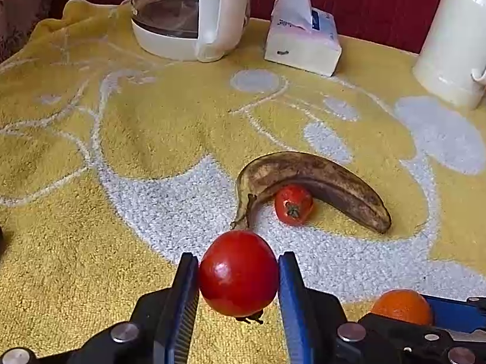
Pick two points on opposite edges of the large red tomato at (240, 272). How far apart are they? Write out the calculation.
Actual span ≈ 2.7 cm
Edge pixels: (207, 303), (270, 247)
Apparent span = √((270 − 207)² + (303 − 247)²) = 84 px
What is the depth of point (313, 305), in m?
0.088
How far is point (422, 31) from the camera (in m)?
0.911
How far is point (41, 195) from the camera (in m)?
0.234
